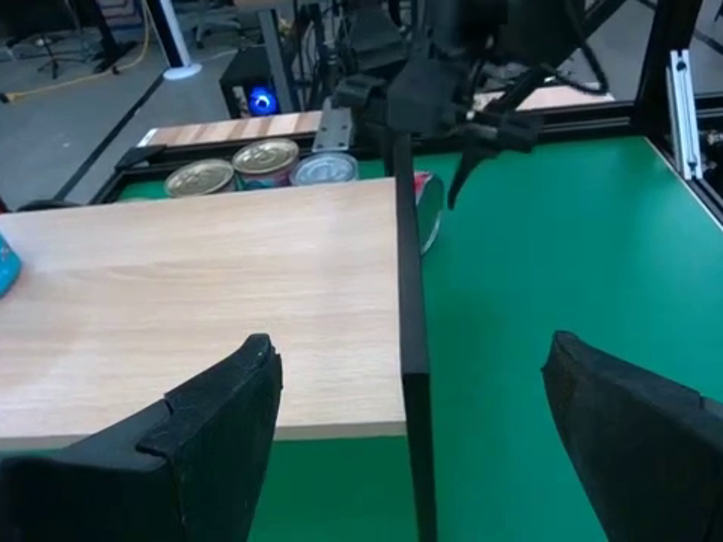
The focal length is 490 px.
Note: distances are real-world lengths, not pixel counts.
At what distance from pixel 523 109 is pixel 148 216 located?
0.539 metres

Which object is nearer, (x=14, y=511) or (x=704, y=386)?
(x=14, y=511)

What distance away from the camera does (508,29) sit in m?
0.327

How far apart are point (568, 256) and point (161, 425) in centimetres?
47.7

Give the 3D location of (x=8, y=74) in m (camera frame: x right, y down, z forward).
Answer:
(-2.784, -1.549, 3.848)

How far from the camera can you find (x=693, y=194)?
1.721 ft

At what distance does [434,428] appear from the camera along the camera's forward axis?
36.2 cm

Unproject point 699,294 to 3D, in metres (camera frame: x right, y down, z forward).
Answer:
(0.297, 0.021, 0.421)

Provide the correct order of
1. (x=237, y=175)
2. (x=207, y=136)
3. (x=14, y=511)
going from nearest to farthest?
(x=14, y=511) → (x=237, y=175) → (x=207, y=136)

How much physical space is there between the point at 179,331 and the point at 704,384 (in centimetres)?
36.9

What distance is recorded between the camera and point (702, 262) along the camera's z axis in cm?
44.8

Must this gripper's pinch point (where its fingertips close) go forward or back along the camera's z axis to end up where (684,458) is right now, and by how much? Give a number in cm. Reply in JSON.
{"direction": "back", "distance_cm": 4.5}

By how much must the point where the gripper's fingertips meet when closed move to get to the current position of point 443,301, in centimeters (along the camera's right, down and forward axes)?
(6.6, 0.9, 35.1)

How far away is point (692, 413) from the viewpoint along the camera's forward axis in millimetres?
67

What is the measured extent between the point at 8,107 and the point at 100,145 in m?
1.341

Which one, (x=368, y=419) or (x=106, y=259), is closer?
(x=368, y=419)

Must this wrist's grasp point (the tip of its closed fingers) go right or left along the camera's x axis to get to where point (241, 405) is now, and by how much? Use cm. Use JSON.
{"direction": "left", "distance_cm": 3.1}

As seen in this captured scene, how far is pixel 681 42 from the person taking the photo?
54.7 centimetres

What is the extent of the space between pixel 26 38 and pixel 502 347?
4.927 meters

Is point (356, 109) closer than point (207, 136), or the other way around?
point (356, 109)

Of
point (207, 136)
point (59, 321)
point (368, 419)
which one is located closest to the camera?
point (368, 419)

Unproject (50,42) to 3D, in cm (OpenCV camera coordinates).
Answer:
(-263.8, -193.5, 413.9)

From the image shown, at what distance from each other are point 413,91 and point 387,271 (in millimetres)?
168

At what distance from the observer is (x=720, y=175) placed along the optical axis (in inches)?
25.15

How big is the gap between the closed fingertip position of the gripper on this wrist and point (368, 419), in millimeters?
103

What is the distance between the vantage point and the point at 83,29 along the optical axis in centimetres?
386.9

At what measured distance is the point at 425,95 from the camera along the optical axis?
364mm
